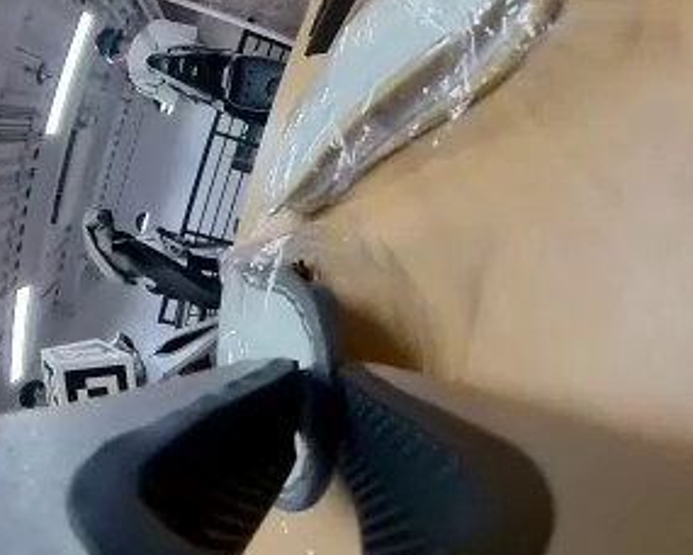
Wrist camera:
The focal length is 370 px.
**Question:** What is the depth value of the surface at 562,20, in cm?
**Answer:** 8.7 centimetres

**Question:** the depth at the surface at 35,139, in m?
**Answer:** 3.180 metres

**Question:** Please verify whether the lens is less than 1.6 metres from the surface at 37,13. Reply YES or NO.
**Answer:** NO

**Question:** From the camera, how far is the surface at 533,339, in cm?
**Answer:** 9.1 centimetres

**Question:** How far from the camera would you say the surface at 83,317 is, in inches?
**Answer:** 176.4 inches

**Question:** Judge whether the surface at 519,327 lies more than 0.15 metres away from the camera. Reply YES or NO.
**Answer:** NO

